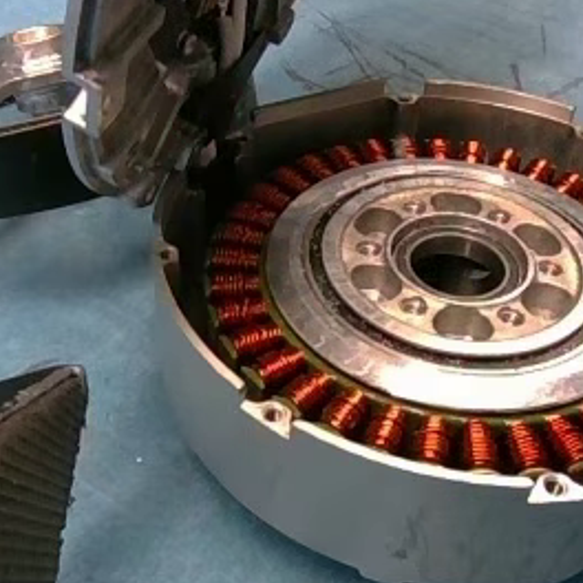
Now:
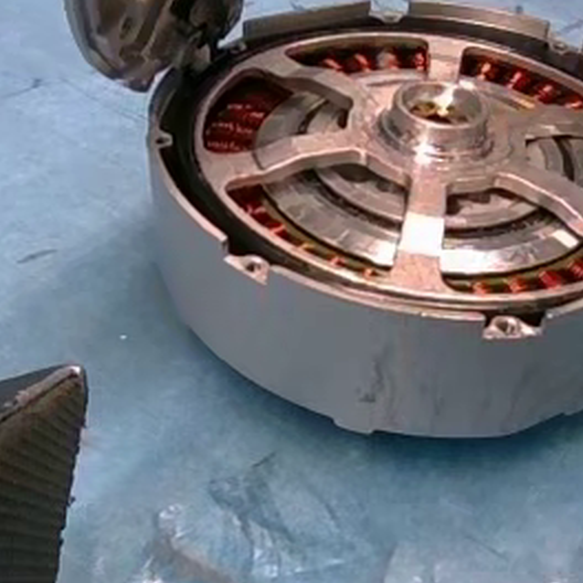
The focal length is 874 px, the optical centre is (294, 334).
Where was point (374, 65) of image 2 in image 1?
[390, 153]
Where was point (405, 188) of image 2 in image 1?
moved
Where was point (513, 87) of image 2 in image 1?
[536, 177]
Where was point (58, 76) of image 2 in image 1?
hidden
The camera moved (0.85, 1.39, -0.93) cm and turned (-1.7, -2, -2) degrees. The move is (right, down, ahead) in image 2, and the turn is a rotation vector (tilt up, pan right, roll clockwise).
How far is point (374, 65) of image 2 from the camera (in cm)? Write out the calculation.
Same point in image 1: (390, 153)
Lens distortion: small
With the camera's turn undone = (390, 153) rotated by (1.7, 2, 2) degrees = (429, 129)
Parallax in y = 129 − 65 = 64 px
Pixels from centre = 129 − 334 = -205 px
Depth = (focal length × move down − pixels from centre × move ahead) / parallax = (874 × 1.39 − (-205) × (-0.93)) / 64 = (1214.86 − 190.65) / 64 = 1024.21 / 64 = 16.0 cm
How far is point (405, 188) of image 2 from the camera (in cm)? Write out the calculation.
Same point in image 1: it moved, so can't triangulate
Depth by eye ≈ 13.5 cm
